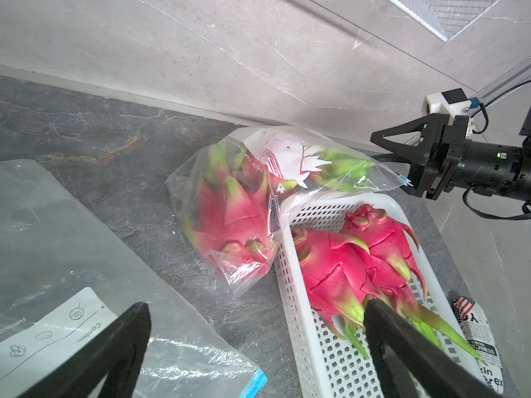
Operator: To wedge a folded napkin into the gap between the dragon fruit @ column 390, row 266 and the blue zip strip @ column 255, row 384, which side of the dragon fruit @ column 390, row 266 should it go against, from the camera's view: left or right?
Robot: left
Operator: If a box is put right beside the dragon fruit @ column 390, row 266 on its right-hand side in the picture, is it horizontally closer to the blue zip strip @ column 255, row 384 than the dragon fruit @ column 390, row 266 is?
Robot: no
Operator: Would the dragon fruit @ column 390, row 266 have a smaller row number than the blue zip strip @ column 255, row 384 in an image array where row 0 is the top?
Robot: yes
